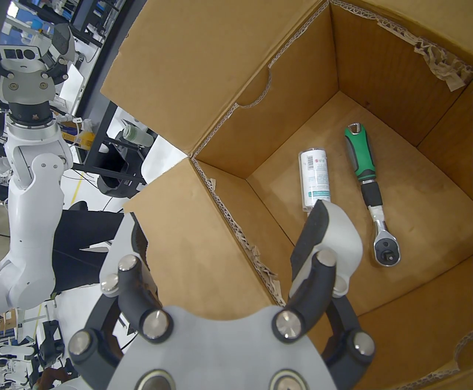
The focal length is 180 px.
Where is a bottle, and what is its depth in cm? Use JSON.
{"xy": [313, 176], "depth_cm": 26.5}
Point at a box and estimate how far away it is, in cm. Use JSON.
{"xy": [368, 73], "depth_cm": 20.5}
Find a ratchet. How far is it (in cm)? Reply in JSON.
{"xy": [368, 191], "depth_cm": 24.5}
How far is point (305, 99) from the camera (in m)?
0.276
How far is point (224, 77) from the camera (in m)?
0.204
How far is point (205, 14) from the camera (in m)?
0.166
